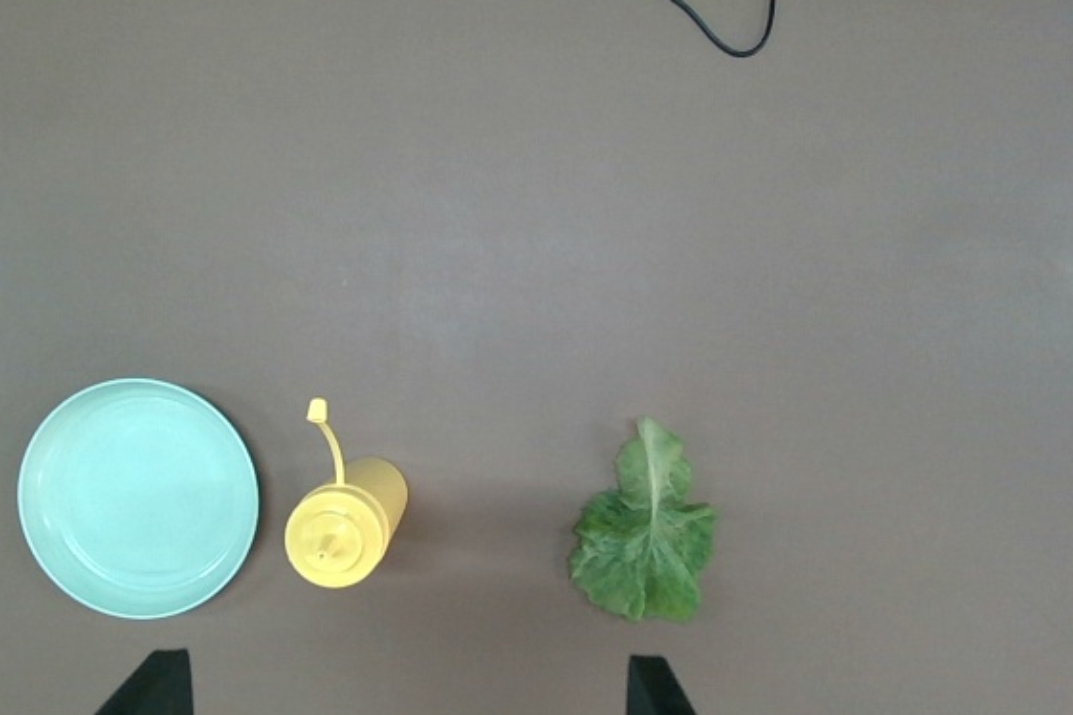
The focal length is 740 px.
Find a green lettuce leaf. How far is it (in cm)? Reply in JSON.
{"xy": [643, 545], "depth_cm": 60.9}
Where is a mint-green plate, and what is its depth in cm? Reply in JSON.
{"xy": [138, 498], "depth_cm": 61.7}
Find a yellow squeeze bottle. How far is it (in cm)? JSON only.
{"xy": [345, 532], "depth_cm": 44.9}
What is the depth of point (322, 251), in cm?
61.3
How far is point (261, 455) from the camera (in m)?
0.62
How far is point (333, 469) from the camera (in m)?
0.62
